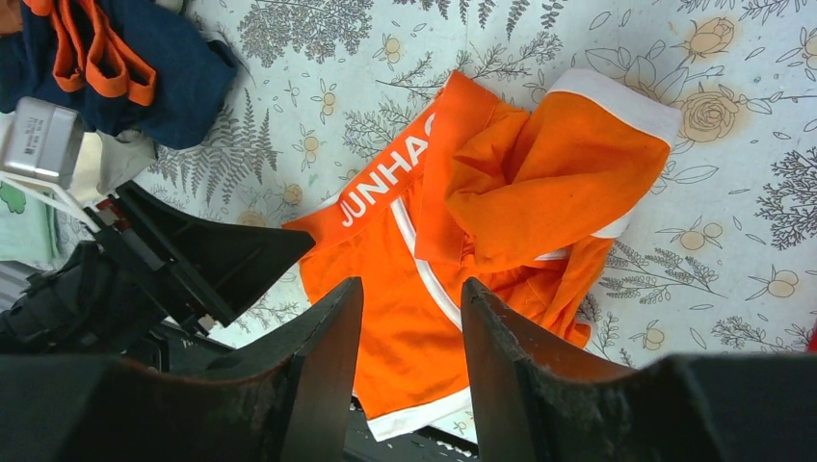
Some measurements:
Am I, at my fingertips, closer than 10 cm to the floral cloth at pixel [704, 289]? no
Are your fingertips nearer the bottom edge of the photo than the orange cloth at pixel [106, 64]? yes
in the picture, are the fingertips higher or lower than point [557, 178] lower
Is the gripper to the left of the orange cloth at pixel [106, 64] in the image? no
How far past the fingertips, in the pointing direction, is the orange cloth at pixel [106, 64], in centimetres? approx. 23.6 cm
